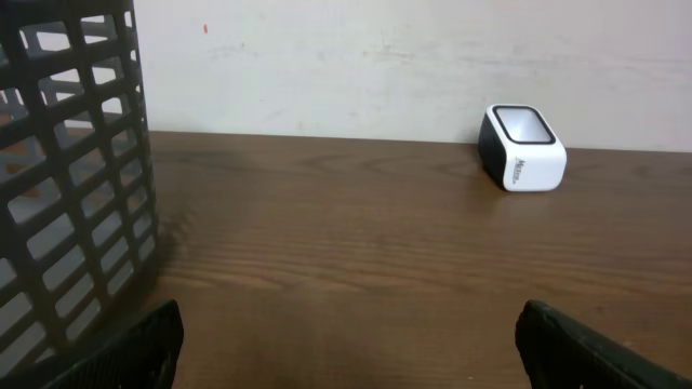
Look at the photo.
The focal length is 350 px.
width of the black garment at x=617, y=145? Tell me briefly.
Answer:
I don't see a black garment.
Give a pixel on the scanner, and its distance along the optical axis in m.
Answer:
x=529, y=170, 0.458 m
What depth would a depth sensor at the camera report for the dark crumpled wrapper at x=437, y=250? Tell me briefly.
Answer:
I don't see a dark crumpled wrapper.
